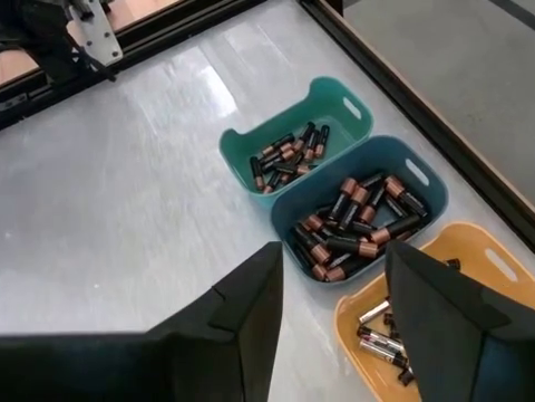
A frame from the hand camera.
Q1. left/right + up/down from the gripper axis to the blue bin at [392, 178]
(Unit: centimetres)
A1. Right 8.5cm, then down 5.8cm.

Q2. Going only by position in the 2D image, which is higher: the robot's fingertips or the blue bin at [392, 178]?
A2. The blue bin at [392, 178].

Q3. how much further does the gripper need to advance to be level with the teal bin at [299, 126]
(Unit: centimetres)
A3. 35.1cm.

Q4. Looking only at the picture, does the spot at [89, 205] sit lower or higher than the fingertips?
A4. Higher.

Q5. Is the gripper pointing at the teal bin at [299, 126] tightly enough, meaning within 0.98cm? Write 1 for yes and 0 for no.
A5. 0

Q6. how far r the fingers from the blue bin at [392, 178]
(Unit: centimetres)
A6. 28.8cm.

